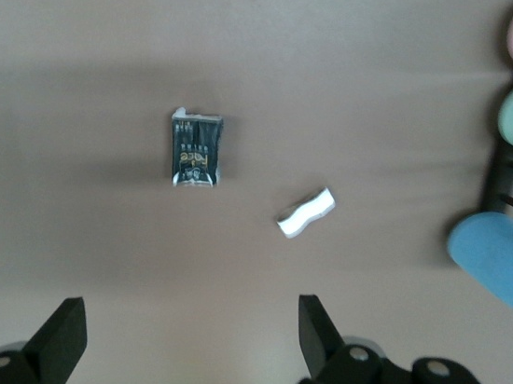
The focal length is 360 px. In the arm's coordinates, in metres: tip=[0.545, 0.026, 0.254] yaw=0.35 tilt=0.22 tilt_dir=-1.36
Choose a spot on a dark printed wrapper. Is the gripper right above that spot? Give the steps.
Dark printed wrapper: at (197, 132)
Where the gripper would land: (210, 157)
Offset right in the picture ≈ -0.014 m
Offset up in the picture ≈ 0.025 m
Picture right, in the arm's axes = (cos(yaw), sin(yaw)) = (cos(0.35), sin(0.35)) = (0.939, 0.343)
Picture up, in the arm's axes = (-sin(yaw), cos(yaw)) = (-0.343, 0.939)
Move = offset right × picture right + offset up × picture up = -0.014 × (0.939, 0.343) + 0.025 × (-0.343, 0.939) = (-0.022, 0.019) m
New position = tip + move = (0.545, 0.026) + (-0.022, 0.019) = (0.523, 0.045) m
Length of the move = √((-0.022)² + 0.019²) = 0.029 m
Lined up (within 0.02 m)? 0.029 ≥ 0.02, so no
